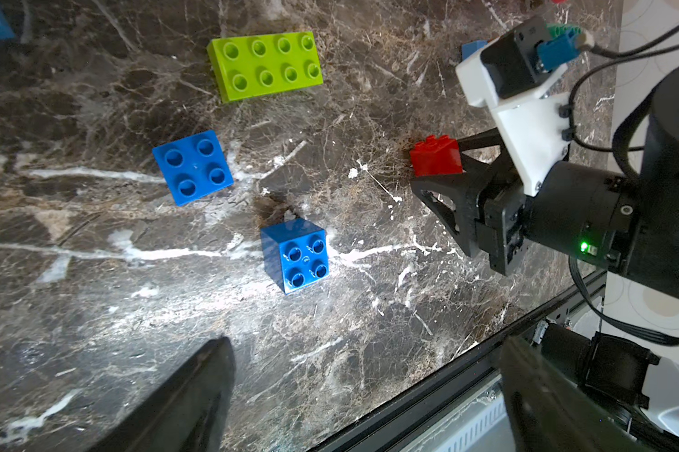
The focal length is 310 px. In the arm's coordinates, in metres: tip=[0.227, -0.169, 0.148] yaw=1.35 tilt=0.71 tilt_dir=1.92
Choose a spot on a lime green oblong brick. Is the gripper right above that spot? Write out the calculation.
Lime green oblong brick: pixel (265, 66)
Going straight down, the gripper lands at: (242, 243)
Gap right in the image ≈ 0.012 m
Gap up in the image ≈ 0.107 m
Image right, in the arm's axes = (cos(yaw), sin(yaw)) = (cos(1.35), sin(1.35)) = (0.219, 0.976)
Image up, in the arm's axes = (-sin(yaw), cos(yaw)) = (-0.976, 0.219)
Move = gap right · image right + gap up · image up = 0.012 · (0.219, 0.976) + 0.107 · (-0.976, 0.219) = (-0.102, 0.035) m
Goal = tip + move = (0.227, -0.169) + (-0.102, 0.035) = (0.125, -0.134) m
Length of the move = √((-0.102)² + 0.035²) = 0.108 m
Lined up (within 0.02 m)? 0.108 ≥ 0.02, so no
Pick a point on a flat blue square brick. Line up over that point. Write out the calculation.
Flat blue square brick: pixel (192, 167)
Going straight down, the gripper lands at: (242, 243)
Gap right in the image ≈ -0.030 m
Gap up in the image ≈ 0.051 m
Image right, in the arm's axes = (cos(yaw), sin(yaw)) = (cos(1.35), sin(1.35)) = (0.219, 0.976)
Image up, in the arm's axes = (-sin(yaw), cos(yaw)) = (-0.976, 0.219)
Move = gap right · image right + gap up · image up = -0.030 · (0.219, 0.976) + 0.051 · (-0.976, 0.219) = (-0.056, -0.018) m
Goal = tip + move = (0.227, -0.169) + (-0.056, -0.018) = (0.171, -0.187) m
Length of the move = √((-0.056)² + (-0.018)²) = 0.059 m
Lined up already (within 0.02 m)? 0.059 ≥ 0.02, so no
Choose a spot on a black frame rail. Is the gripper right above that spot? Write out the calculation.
Black frame rail: pixel (427, 385)
Going straight down, the gripper lands at: (242, 243)
Gap right in the image ≈ 0.192 m
Gap up in the image ≈ -0.187 m
Image right, in the arm's axes = (cos(yaw), sin(yaw)) = (cos(1.35), sin(1.35)) = (0.219, 0.976)
Image up, in the arm's axes = (-sin(yaw), cos(yaw)) = (-0.976, 0.219)
Move = gap right · image right + gap up · image up = 0.192 · (0.219, 0.976) + (-0.187) · (-0.976, 0.219) = (0.225, 0.146) m
Goal = tip + move = (0.227, -0.169) + (0.225, 0.146) = (0.452, -0.023) m
Length of the move = √(0.225² + 0.146²) = 0.268 m
Lined up (within 0.02 m)? 0.268 ≥ 0.02, so no
